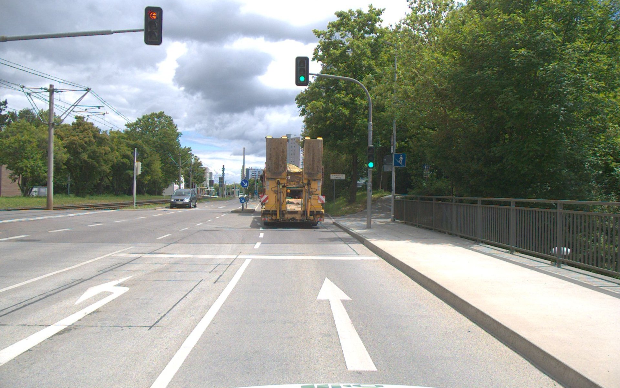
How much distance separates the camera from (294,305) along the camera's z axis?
727 centimetres

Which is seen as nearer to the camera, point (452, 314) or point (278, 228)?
point (452, 314)

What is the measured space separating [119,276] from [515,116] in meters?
11.9

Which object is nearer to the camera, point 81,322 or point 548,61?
point 81,322

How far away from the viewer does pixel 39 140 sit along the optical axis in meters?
47.1

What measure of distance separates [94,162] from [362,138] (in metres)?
34.4

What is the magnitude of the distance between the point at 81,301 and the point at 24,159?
45.4m

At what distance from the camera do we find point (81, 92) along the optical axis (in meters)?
32.2

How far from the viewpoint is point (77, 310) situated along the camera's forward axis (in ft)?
22.1

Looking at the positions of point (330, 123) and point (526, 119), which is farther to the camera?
point (330, 123)

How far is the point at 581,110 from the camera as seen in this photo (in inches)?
589

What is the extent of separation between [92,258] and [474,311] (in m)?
8.55

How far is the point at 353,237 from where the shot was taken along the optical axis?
17494 mm

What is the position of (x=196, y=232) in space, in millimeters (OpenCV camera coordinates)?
(-4263, 1413, 18735)

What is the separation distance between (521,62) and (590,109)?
2.32 metres

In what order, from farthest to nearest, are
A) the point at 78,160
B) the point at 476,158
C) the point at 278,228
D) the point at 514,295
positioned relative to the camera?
the point at 78,160
the point at 278,228
the point at 476,158
the point at 514,295

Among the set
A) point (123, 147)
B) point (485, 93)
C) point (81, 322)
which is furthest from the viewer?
point (123, 147)

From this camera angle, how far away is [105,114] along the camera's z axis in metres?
33.5

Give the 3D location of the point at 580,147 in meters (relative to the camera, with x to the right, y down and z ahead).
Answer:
(8.63, -1.35, 16.97)

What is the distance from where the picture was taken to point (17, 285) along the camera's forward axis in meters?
8.42

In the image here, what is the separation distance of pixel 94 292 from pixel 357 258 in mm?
6150

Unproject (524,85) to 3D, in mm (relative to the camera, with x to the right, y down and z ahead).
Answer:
(6913, -3309, 17208)

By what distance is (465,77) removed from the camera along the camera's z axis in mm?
16341
